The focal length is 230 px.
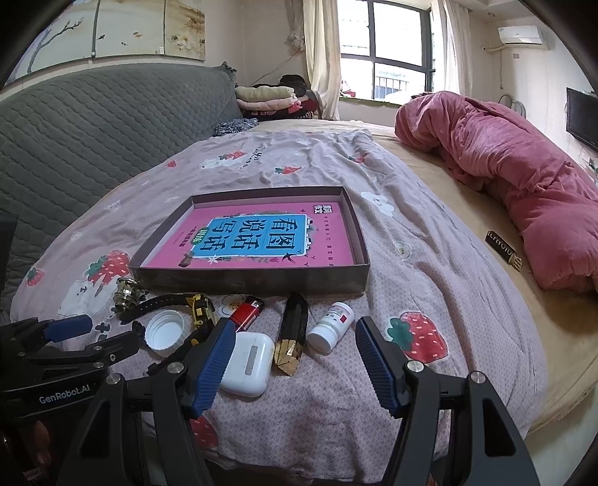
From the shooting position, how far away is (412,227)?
0.348m

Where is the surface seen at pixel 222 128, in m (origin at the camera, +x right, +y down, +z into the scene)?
(-0.491, -0.872, 1.265)

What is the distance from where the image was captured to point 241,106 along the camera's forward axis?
1589 millimetres

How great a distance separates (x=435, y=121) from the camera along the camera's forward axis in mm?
603

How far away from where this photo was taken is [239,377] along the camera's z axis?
16.3 centimetres

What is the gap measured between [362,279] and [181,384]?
0.201 meters

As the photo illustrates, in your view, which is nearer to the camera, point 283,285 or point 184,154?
point 283,285

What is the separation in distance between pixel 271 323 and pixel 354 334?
8.4 cm

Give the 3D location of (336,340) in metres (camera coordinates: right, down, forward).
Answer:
(0.034, 0.068, 0.191)

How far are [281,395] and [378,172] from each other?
548 millimetres

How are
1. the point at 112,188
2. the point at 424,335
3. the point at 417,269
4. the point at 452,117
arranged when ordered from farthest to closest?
the point at 112,188 → the point at 452,117 → the point at 417,269 → the point at 424,335

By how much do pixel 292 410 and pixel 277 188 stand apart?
0.355 metres

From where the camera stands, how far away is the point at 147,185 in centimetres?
55.5

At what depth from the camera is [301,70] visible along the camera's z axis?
80.17 inches

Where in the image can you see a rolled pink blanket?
(516, 180)

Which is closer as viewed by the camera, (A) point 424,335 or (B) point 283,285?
(A) point 424,335

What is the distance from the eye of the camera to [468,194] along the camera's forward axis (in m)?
0.509

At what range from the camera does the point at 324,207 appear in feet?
1.290
